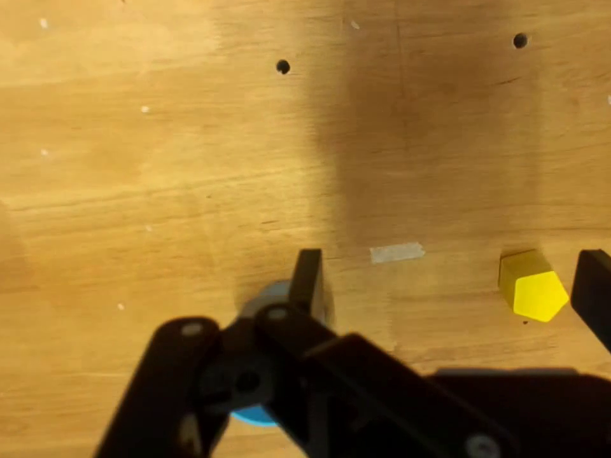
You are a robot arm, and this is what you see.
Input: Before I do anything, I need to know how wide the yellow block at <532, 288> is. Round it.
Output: 4 centimeters
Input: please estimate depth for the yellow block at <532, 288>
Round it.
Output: 33 centimeters
